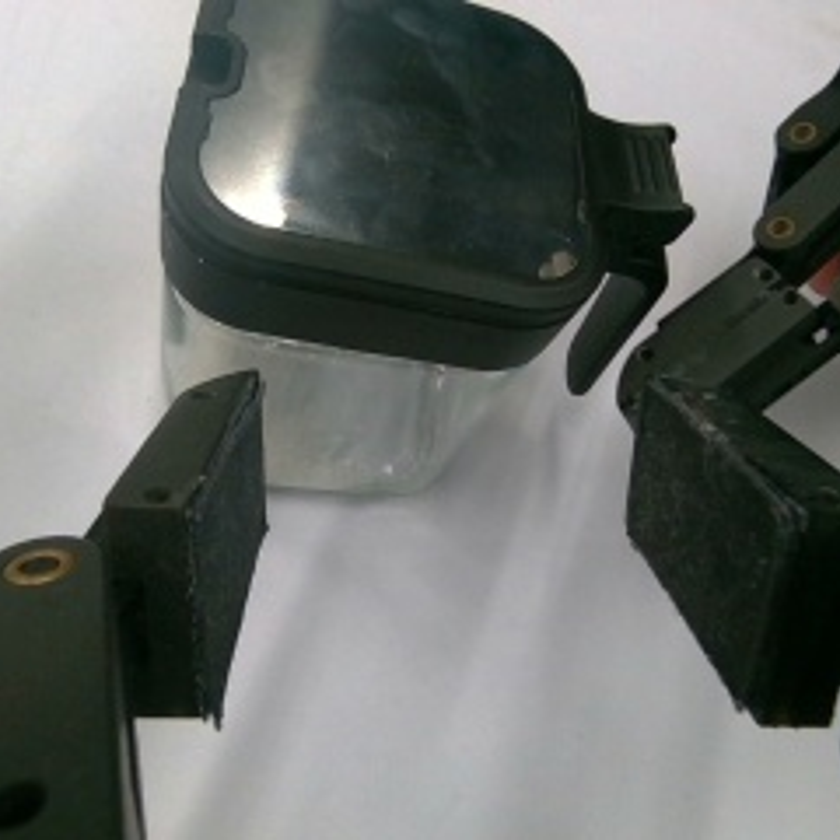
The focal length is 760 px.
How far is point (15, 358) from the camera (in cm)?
18.7
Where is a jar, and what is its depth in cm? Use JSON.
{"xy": [386, 211], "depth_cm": 12.4}
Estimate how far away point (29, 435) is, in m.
0.18
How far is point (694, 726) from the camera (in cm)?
18.7
